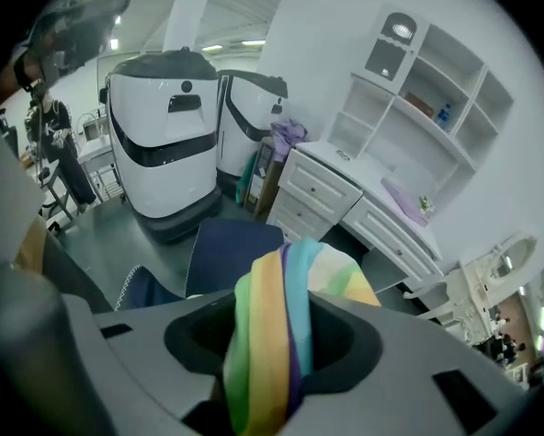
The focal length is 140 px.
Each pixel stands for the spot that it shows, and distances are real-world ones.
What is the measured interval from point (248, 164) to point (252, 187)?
192 mm

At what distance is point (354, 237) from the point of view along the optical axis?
1.499 m

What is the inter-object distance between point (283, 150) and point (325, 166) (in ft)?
1.113

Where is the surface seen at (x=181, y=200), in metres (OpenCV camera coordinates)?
(-0.576, -0.117, 0.798)

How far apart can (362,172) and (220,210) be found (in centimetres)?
113.5

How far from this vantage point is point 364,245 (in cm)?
144.2

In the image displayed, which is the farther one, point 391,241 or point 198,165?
point 198,165

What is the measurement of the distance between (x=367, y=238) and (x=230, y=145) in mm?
1204

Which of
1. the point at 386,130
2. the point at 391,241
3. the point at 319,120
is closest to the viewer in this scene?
the point at 391,241

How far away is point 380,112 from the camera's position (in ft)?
2.308

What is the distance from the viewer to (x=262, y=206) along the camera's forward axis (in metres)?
1.214

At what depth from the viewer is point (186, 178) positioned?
0.750m

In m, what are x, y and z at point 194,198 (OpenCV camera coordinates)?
(-0.533, -0.138, 0.885)

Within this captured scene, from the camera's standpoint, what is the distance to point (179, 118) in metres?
0.526

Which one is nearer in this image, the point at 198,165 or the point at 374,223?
the point at 374,223

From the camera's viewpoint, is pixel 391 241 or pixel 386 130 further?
pixel 386 130

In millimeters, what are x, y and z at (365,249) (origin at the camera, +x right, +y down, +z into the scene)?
(1102, 370, 1433)

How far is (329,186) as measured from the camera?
65.4cm

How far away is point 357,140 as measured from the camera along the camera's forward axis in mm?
936

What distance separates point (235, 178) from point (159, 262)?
94.3 centimetres

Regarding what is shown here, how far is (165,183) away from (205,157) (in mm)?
287

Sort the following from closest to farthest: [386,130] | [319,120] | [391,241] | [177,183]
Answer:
[391,241] → [177,183] → [386,130] → [319,120]

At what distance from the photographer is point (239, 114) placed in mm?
945
